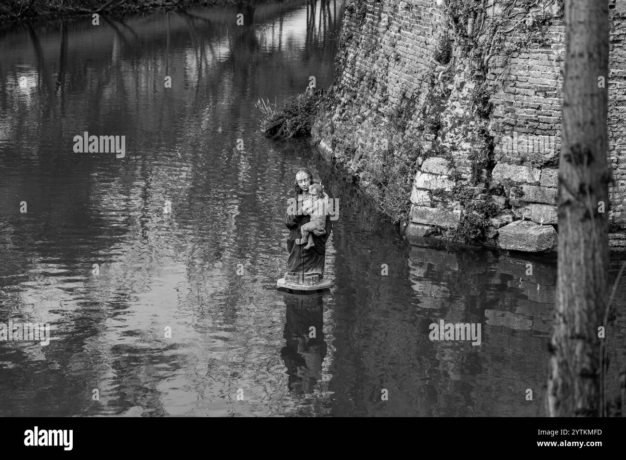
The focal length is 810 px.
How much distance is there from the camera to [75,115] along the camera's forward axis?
2577 centimetres

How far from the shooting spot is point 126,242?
1525cm

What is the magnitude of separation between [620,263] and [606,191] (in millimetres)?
8607

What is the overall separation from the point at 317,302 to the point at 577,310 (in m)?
6.63

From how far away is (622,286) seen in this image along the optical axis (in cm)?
1390

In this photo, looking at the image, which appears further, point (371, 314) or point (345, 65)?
point (345, 65)

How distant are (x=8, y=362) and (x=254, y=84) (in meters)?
22.9

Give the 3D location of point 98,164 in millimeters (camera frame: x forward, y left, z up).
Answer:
(20531, 5446, 1656)

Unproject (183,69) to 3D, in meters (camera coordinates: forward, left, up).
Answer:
(34.72, 5.57, 6.91)

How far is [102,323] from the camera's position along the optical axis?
1181 cm

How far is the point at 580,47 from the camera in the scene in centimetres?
661

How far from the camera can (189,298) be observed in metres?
12.8

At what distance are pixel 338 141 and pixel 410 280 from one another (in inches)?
333

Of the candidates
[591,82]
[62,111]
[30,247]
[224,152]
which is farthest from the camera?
[62,111]

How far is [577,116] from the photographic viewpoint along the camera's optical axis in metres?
6.63

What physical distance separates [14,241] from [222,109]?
13.2 metres

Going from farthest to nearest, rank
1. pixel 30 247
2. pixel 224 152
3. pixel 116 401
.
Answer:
pixel 224 152 → pixel 30 247 → pixel 116 401

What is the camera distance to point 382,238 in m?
16.4

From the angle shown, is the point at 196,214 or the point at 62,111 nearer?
the point at 196,214

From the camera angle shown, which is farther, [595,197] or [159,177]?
[159,177]

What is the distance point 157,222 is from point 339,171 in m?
6.40

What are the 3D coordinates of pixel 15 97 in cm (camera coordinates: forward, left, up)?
(2748, 1012, 451)

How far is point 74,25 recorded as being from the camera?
44469mm
